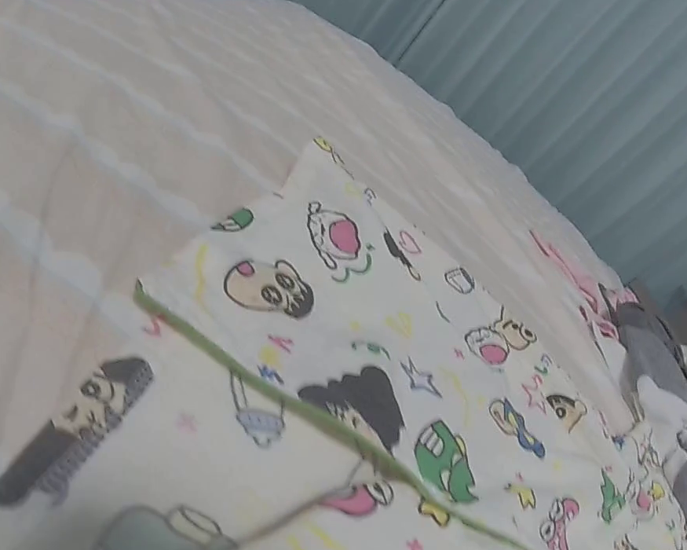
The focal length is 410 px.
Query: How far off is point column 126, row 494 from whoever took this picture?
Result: 9.2 cm
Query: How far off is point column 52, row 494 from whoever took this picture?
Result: 8.1 cm
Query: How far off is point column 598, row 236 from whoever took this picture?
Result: 151.4 cm
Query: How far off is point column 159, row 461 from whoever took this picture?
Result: 10.6 cm
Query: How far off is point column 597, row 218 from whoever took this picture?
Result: 148.1 cm
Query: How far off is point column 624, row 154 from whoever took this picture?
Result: 133.6 cm
